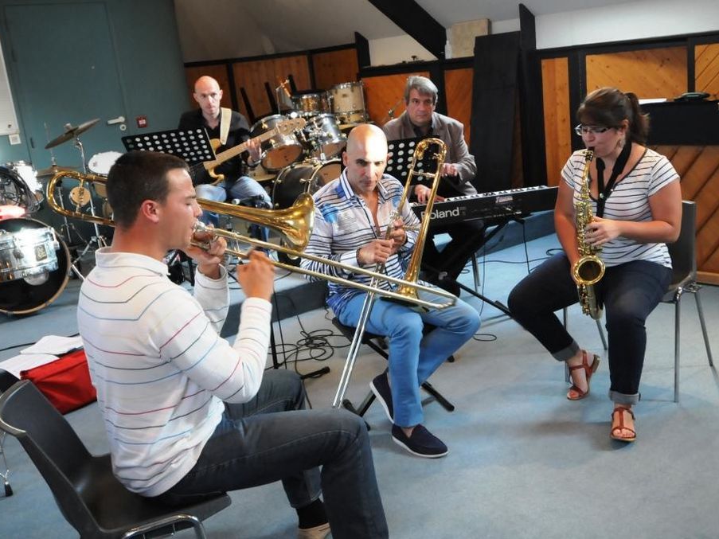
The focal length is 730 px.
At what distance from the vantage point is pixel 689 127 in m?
4.43

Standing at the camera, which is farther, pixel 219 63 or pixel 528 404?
pixel 219 63

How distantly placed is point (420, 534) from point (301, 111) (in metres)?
6.94

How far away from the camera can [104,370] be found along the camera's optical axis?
1796 millimetres

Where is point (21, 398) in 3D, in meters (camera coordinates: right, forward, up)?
(-0.87, 1.90, -0.33)

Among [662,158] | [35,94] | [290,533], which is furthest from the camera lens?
[35,94]

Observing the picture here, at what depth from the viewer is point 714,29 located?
5.84 metres

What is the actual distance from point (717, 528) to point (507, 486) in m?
0.70

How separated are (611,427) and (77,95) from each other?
271 inches

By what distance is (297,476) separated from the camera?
238cm

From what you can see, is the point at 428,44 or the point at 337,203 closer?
the point at 337,203

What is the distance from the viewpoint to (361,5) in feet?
28.8

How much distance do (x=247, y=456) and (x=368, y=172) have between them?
148 cm

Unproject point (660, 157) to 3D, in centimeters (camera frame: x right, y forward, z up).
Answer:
(125, 301, 46)

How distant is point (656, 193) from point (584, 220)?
1.00ft

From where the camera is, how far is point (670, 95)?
6.37m

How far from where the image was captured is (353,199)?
3130 millimetres

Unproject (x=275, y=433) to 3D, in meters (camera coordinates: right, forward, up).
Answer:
(-0.23, 1.98, -0.44)

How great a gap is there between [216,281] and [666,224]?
1828mm

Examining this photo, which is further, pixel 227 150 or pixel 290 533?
pixel 227 150

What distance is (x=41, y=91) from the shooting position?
25.3 ft

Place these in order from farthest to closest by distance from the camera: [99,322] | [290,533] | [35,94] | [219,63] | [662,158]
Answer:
[219,63]
[35,94]
[662,158]
[290,533]
[99,322]

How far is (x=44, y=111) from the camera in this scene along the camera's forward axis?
7.73 metres
